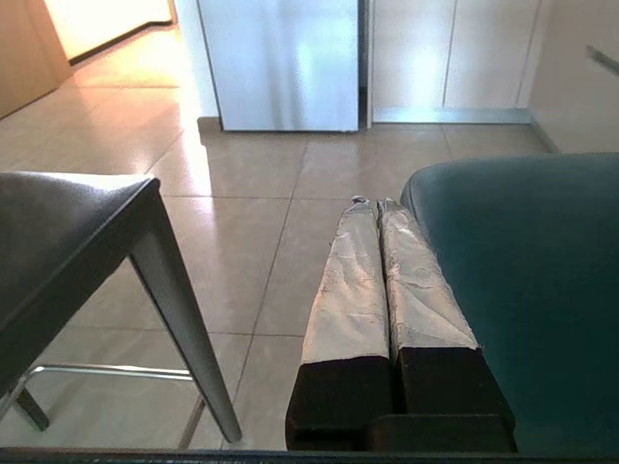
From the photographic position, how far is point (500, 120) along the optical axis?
6.392ft

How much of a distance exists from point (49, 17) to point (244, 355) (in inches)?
117.41

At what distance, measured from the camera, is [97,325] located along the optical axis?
1.100 m

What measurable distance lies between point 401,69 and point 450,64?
0.217 m

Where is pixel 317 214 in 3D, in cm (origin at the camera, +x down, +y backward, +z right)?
(-6.1, -147.7, 3.4)

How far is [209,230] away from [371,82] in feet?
3.279

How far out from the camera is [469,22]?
1.686 metres

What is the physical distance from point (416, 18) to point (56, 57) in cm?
248.9

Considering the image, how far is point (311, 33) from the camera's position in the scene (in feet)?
5.709

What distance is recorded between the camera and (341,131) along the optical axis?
6.614ft

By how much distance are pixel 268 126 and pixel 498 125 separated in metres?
1.110

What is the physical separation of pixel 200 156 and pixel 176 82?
1046mm

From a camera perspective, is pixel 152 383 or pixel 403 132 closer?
pixel 152 383

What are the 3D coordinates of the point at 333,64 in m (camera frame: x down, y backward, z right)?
(-0.729, -1.815, 0.108)

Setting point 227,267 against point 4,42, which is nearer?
point 227,267

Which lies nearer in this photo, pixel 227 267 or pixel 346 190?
pixel 227 267

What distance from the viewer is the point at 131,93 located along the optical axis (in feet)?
8.401

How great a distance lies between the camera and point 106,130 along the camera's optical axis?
2157mm

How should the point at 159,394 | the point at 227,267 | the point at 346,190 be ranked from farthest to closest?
the point at 346,190 → the point at 227,267 → the point at 159,394

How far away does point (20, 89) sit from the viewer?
2669 mm

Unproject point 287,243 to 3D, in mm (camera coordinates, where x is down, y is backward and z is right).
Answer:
(38, -1347, -64)

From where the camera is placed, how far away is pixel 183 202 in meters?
1.587

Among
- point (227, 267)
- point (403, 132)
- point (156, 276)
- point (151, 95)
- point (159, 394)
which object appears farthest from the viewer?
point (151, 95)
